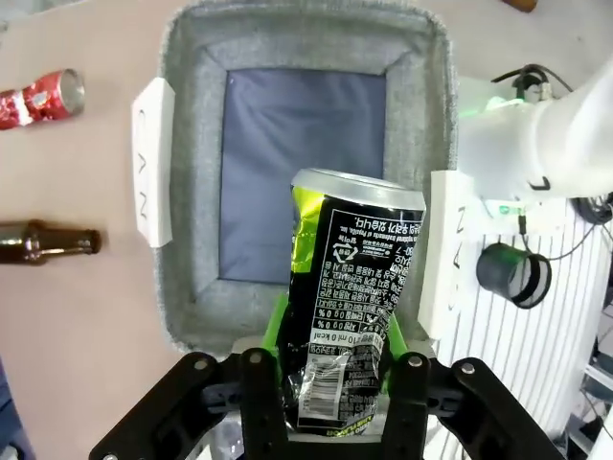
Distance (the red can at pixel x=43, y=96, the table at pixel x=78, y=317)	24 centimeters
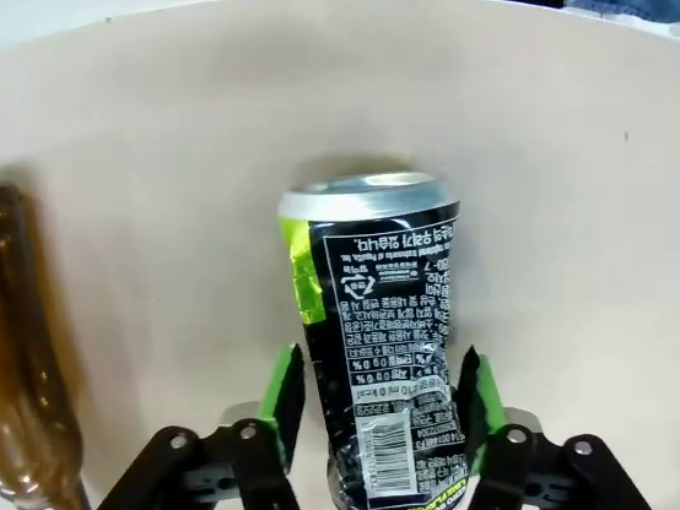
Distance (pixel x=68, y=137, the black can at pixel x=378, y=335)	12 centimeters
